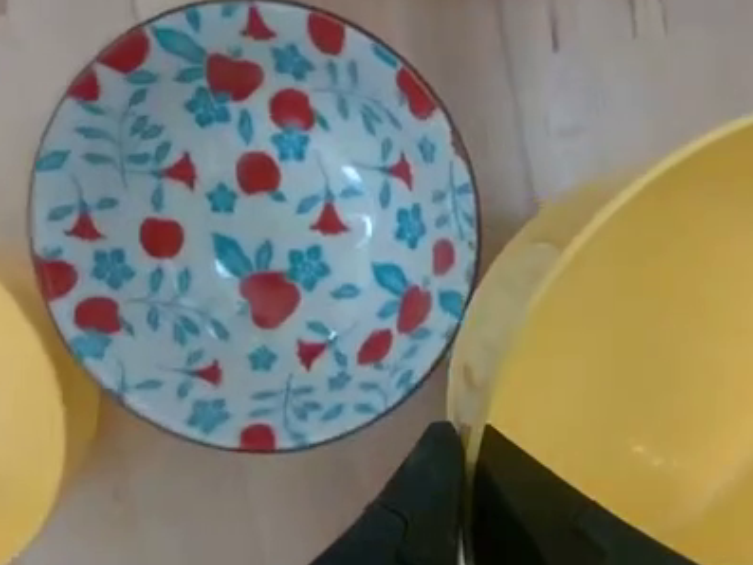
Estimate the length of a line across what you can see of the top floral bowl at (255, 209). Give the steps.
True span ≈ 11.9 cm
Opposite edges: (31, 224), (477, 224)
Span in pixels = 477 - 31 = 446 px
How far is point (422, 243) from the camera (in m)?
0.189
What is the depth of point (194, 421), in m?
0.174
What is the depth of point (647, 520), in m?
0.153
